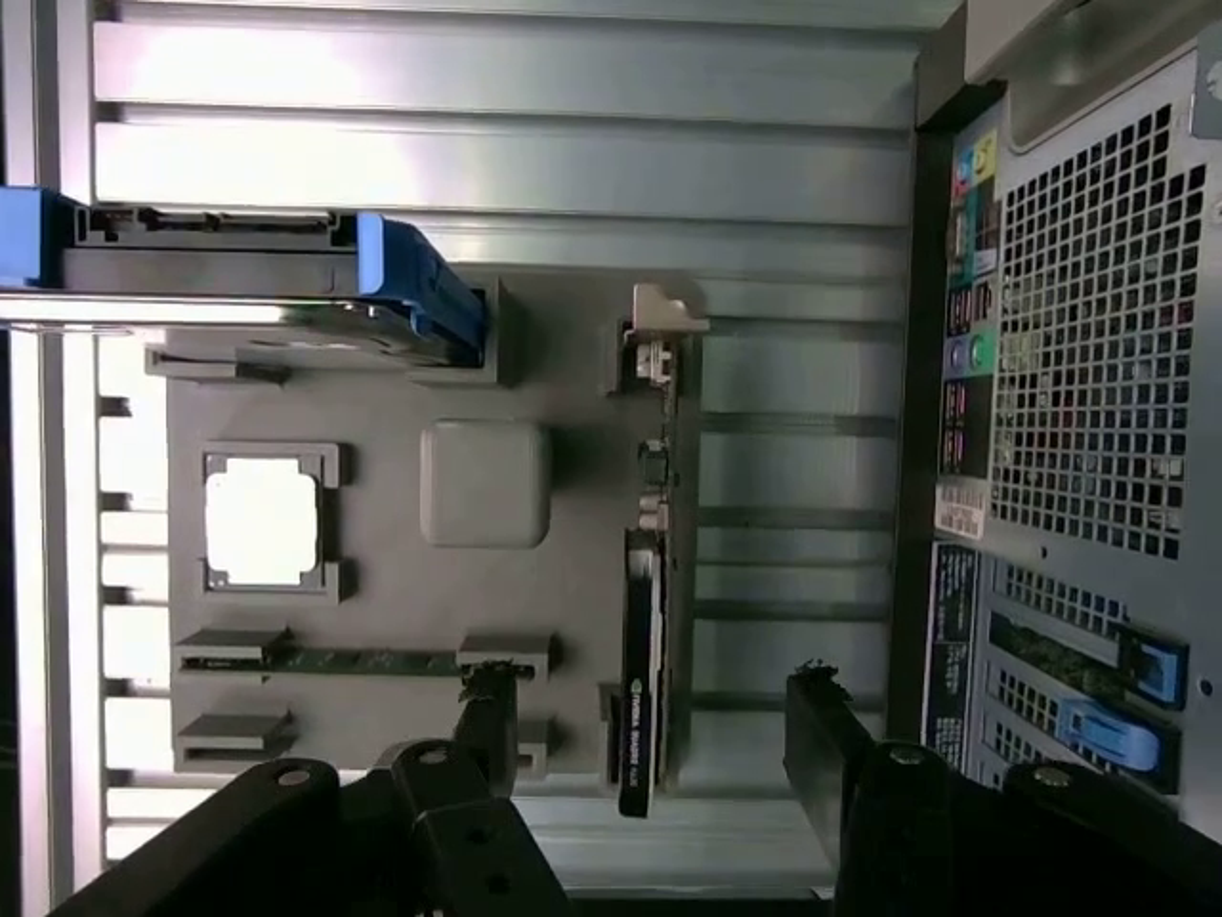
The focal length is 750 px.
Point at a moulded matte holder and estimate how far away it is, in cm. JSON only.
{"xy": [319, 583], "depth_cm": 29.9}
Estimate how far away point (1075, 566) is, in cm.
21.3
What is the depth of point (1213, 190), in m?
0.168
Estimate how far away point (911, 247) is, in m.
0.295
